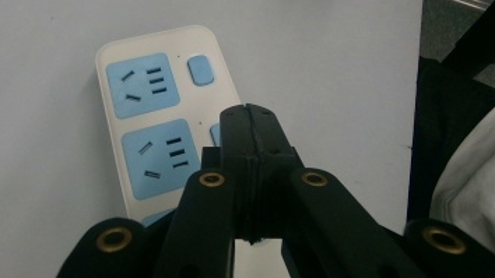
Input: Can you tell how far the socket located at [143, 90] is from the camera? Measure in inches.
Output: It's 6.4 inches away.
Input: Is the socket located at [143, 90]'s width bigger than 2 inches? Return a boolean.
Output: false
